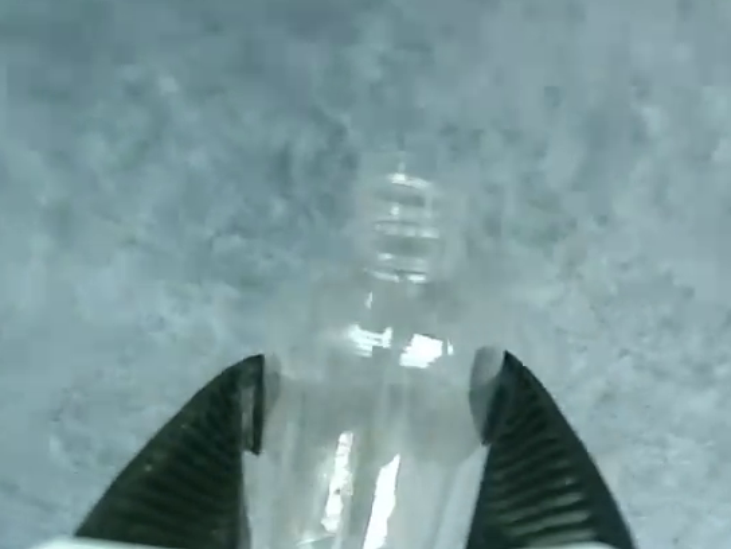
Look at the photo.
the uncapped bottle located at (x=399, y=238) z distance from camera - 0.123 metres
the point at (x=238, y=411) depth from viewpoint - 0.105 metres
estimated 3D distance, the uncapped bottle located at (x=399, y=238) to the point at (x=425, y=26) - 0.040 metres
distance camera to the point at (x=504, y=433) - 0.102 metres
